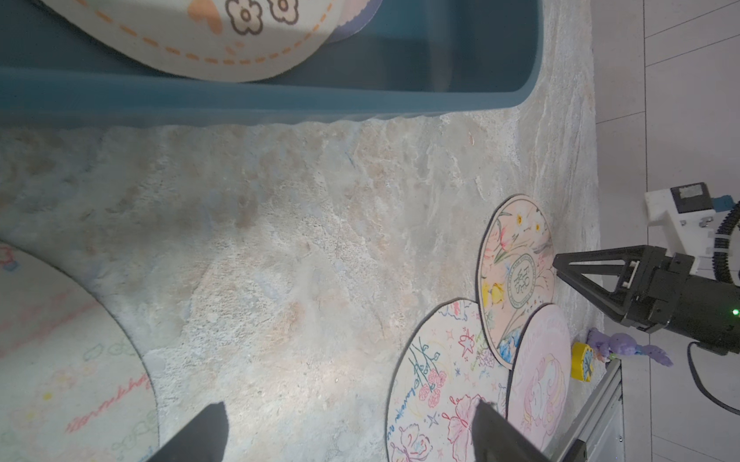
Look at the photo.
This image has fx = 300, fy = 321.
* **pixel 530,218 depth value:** 35 cm
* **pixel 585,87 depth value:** 44 cm
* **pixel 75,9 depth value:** 11 cm
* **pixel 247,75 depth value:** 15 cm
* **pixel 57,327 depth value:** 11 cm
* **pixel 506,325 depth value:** 32 cm
